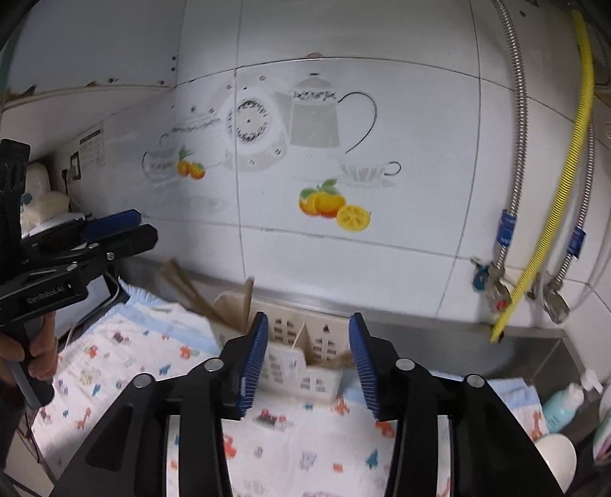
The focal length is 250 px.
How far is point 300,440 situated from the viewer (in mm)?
267

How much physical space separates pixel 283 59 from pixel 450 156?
0.248 metres

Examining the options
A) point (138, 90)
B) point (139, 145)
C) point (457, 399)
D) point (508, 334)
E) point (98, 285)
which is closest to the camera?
point (457, 399)

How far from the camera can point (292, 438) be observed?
269mm

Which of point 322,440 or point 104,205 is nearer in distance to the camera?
point 322,440

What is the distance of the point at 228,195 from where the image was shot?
36.5 centimetres

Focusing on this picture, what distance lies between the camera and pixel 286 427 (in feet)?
0.935

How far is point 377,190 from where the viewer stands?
11.78 inches

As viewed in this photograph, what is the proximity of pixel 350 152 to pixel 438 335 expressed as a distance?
30.3cm

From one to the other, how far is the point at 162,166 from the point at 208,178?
11.4cm

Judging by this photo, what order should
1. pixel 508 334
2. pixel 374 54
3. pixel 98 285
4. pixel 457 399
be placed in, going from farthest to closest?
pixel 98 285
pixel 508 334
pixel 374 54
pixel 457 399

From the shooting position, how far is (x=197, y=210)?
39.6cm

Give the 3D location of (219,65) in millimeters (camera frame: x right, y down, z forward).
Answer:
(-128, -275, 278)

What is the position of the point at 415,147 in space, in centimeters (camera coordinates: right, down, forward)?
(13.4, -12.4, 26.1)

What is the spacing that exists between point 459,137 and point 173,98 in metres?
0.436

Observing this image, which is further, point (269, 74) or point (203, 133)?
point (203, 133)

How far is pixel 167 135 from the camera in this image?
1.150 ft

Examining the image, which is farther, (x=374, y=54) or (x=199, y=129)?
(x=199, y=129)

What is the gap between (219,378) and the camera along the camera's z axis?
0.236 feet

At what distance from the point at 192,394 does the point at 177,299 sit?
0.484 meters

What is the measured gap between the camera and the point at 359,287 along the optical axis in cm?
36.5

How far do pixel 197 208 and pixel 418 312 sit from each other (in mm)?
403

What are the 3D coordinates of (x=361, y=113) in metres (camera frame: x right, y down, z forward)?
(0.068, -0.165, 0.263)
